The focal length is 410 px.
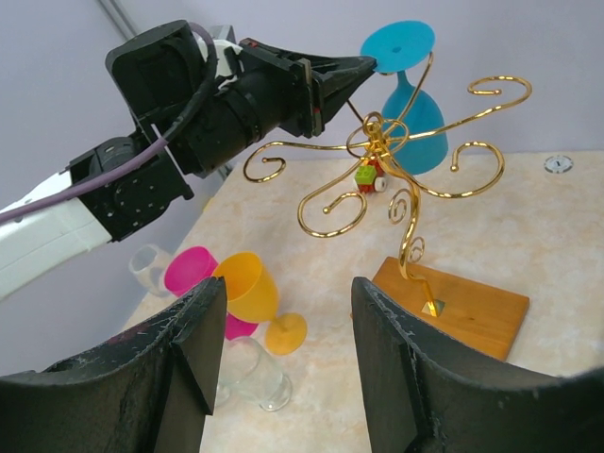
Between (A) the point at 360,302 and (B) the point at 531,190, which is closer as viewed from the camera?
(A) the point at 360,302

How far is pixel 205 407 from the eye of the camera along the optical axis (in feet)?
0.37

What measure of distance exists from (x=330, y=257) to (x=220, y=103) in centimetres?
44.1

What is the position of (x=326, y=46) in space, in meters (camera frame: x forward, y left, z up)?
(0.724, -0.043, 0.319)

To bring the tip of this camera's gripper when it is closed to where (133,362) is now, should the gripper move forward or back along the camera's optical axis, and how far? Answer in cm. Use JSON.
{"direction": "back", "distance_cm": 7.6}

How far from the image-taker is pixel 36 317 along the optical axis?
0.75 meters

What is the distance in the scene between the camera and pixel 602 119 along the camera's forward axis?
627 mm

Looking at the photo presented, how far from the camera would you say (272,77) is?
0.37 meters

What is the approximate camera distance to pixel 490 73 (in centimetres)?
64.6

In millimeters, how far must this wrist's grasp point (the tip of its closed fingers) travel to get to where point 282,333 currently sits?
534

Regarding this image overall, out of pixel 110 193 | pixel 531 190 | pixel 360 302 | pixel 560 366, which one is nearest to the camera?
pixel 360 302

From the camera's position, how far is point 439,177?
0.76 metres

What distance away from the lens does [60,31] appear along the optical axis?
75.2 cm

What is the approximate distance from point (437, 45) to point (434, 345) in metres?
0.67

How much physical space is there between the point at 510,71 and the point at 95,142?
0.77m

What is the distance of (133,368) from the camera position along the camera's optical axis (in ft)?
0.23

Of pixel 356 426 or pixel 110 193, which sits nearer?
pixel 110 193

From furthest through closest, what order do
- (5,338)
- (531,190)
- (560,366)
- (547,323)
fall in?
(5,338) > (531,190) > (547,323) > (560,366)

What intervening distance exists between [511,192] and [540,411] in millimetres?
714

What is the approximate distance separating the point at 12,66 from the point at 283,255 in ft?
1.90

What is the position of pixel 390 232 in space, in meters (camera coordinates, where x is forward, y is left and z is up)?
(0.720, -0.155, -0.011)

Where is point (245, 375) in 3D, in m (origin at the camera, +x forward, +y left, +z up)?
(0.540, 0.075, -0.198)

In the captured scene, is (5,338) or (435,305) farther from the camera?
(5,338)

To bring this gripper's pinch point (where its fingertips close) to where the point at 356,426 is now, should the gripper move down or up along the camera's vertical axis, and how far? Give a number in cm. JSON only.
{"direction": "down", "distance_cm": 23.7}

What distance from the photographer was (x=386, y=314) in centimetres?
10.4

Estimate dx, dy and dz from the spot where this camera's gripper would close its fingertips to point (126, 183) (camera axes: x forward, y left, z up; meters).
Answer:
(0.164, 0.129, 0.055)

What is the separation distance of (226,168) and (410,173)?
28.93 inches
